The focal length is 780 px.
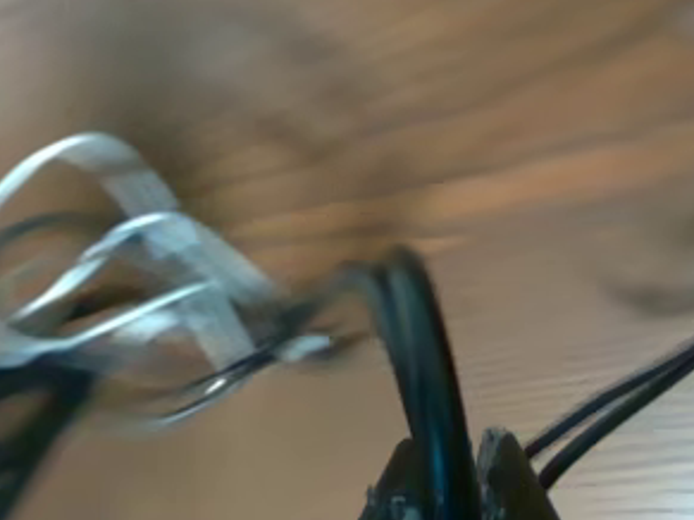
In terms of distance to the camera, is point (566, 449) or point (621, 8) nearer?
point (621, 8)

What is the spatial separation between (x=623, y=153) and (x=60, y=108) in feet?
1.134

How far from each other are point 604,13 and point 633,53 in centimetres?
1.7

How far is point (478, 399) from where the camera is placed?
28.9 cm

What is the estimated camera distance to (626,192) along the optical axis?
0.791 ft

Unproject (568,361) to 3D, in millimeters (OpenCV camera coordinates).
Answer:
(77, 35, 262)

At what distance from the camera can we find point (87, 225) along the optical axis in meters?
0.453

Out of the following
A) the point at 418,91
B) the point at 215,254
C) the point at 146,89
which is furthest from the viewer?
the point at 146,89

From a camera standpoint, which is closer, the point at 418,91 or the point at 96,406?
the point at 418,91

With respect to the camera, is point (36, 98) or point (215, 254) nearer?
point (215, 254)

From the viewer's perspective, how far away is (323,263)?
336 millimetres

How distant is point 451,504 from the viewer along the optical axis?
0.074 m

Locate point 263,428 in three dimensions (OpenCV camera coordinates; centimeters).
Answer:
(-3.8, 7.9, 37.5)

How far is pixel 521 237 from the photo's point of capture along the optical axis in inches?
10.60

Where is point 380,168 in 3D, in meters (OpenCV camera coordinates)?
(0.014, -0.037, 0.310)

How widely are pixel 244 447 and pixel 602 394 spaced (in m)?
0.193

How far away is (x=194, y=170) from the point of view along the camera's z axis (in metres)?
0.390

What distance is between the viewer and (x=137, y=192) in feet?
1.392

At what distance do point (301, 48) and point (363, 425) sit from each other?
0.532 ft

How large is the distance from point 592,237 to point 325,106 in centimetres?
13.1

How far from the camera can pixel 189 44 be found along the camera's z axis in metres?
0.383

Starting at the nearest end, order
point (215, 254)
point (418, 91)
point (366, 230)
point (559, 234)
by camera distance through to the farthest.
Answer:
point (559, 234) < point (418, 91) < point (366, 230) < point (215, 254)

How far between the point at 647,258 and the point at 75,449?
384 millimetres
